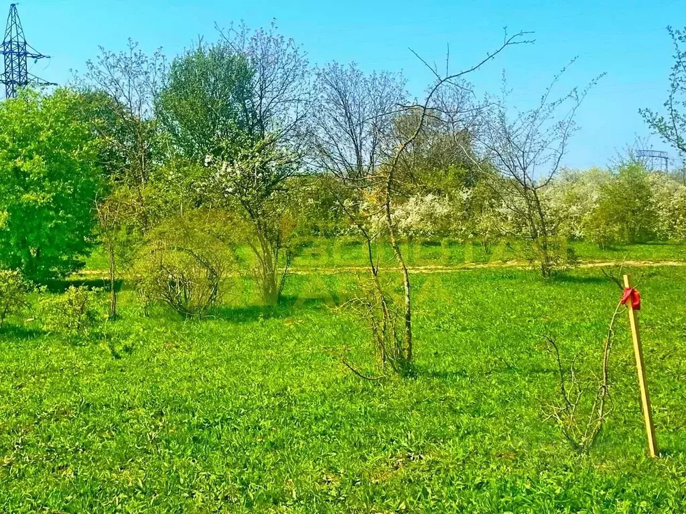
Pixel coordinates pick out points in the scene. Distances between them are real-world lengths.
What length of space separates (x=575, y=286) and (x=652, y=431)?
10.3 m

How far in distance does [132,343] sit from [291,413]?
13.7 feet

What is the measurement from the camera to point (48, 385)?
264 inches

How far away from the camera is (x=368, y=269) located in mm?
9250

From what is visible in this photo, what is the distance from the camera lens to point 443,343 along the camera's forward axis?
28.1 feet

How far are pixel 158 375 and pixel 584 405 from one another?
187 inches

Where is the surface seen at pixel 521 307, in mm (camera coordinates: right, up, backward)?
(3417, -968, -11367)

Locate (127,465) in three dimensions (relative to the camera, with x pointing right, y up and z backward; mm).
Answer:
(-1673, -1621, -4613)

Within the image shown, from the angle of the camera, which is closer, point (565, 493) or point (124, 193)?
point (565, 493)

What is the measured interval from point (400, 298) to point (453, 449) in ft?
14.8

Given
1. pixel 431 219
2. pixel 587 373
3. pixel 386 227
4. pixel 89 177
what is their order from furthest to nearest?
1. pixel 431 219
2. pixel 89 177
3. pixel 386 227
4. pixel 587 373

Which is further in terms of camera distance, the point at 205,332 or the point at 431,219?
the point at 431,219

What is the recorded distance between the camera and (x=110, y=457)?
4.74 metres

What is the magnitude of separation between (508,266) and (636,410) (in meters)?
14.0

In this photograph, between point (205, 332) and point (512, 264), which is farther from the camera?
point (512, 264)

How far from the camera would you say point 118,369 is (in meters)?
7.46

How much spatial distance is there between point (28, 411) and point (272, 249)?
7.66 metres

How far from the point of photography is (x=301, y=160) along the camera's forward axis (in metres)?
22.7

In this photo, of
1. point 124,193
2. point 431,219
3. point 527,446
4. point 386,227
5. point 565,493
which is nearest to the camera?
point 565,493

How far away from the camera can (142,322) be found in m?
10.5

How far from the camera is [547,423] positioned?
5141mm

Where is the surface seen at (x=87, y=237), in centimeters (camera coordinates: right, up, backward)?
(-732, 55, -1700)

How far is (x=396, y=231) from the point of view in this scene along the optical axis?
26.8m
